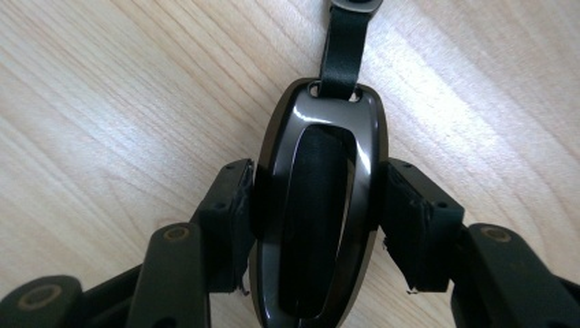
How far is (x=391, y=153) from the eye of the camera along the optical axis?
0.118 metres

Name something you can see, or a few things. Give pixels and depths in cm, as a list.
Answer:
- black strap (345,55): 8.1 cm
- glossy dark oval key fob (318,170): 8.2 cm

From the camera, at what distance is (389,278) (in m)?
0.129

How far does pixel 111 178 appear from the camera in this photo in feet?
0.412

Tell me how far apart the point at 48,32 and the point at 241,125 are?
0.271 feet

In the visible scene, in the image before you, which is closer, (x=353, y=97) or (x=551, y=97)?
(x=353, y=97)

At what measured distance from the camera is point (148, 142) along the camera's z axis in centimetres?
12.2

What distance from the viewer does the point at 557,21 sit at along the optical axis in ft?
0.347

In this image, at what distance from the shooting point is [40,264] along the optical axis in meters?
0.135

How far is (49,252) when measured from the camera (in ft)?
0.439

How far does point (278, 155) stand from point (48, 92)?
10.5cm

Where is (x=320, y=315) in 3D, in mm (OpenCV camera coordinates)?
(9, 44, 86)

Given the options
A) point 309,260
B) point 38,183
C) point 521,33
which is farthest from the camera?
point 38,183

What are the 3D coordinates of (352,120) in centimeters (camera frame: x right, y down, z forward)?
(1.8, -1.2, 8.3)

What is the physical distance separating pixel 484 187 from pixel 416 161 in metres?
0.030

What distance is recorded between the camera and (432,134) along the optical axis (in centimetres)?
11.5
